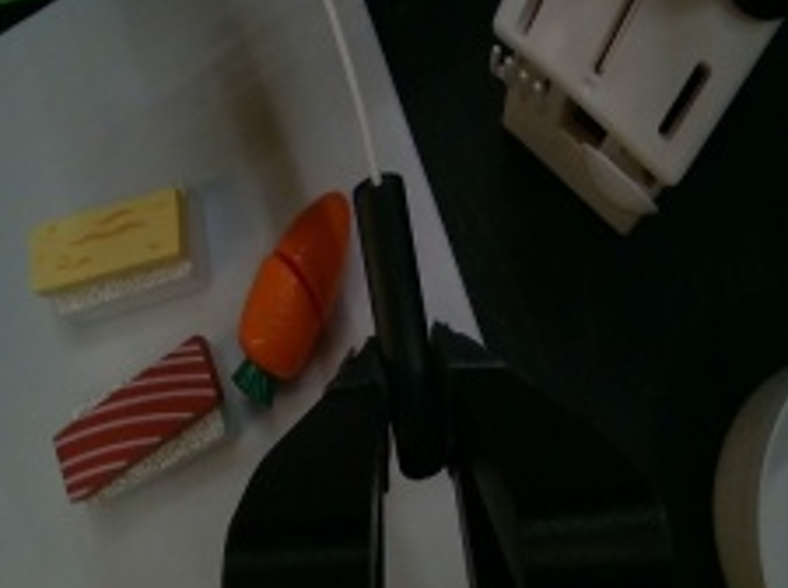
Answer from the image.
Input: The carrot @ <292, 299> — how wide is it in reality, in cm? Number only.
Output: 3.4
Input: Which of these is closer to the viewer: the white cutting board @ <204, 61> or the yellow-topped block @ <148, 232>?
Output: yellow-topped block
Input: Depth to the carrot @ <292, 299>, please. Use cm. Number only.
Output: 25.5
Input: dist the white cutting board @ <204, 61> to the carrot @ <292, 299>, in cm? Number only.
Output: 13.5
